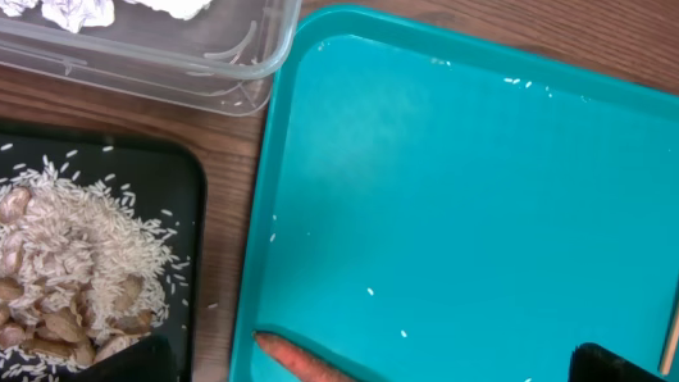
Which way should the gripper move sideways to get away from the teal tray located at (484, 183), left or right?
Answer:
Left
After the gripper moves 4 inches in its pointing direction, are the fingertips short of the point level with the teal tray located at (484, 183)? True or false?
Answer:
True
